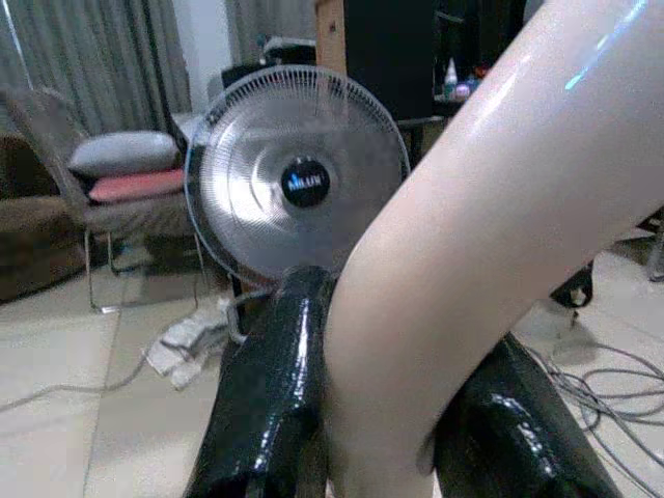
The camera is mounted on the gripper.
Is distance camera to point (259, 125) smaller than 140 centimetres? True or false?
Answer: true
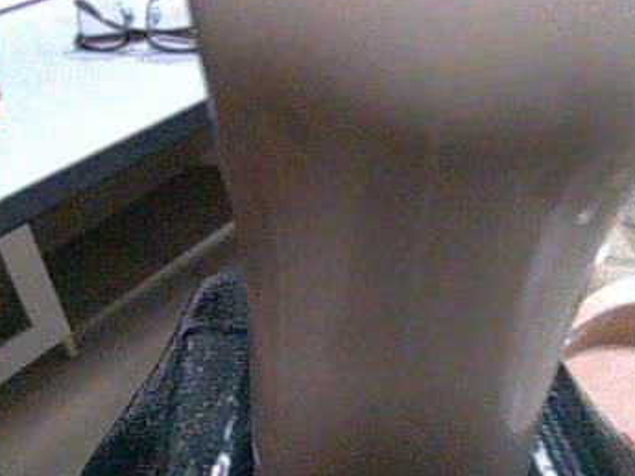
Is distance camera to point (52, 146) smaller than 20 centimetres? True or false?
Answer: false
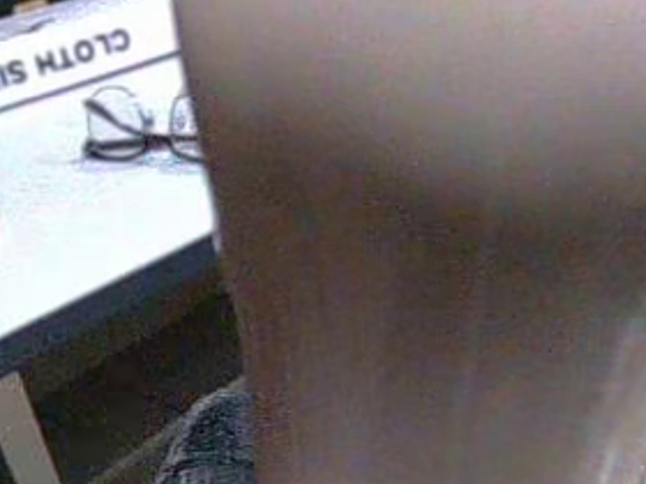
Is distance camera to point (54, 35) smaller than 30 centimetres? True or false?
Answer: false
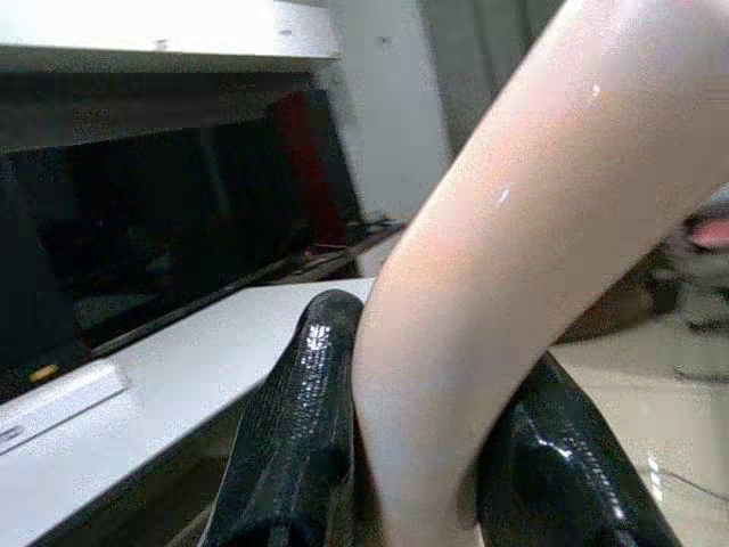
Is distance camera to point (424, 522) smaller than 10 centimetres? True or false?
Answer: true
